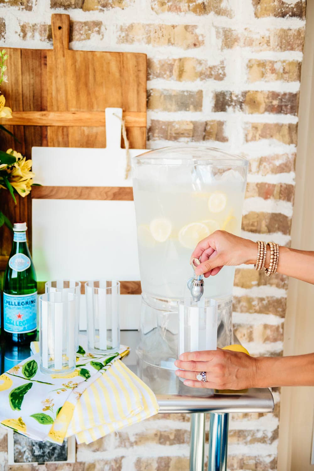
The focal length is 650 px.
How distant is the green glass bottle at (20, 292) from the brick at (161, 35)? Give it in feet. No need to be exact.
From the brick at (161, 35) to the green glass bottle at (20, 292) it is 2 feet.
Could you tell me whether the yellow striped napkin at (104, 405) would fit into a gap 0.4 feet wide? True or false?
false
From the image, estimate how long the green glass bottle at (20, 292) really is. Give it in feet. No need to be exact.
The true length of the green glass bottle at (20, 292), not its pixel size, is 1 foot.
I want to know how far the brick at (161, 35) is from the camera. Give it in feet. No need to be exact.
Measured from the camera, the brick at (161, 35) is 5 feet away.
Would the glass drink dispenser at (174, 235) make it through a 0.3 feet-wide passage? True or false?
false
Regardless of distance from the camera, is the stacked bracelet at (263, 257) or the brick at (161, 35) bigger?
Looking at the stacked bracelet at (263, 257) and the brick at (161, 35), the one that is larger in reality is the brick.
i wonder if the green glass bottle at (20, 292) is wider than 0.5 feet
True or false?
false
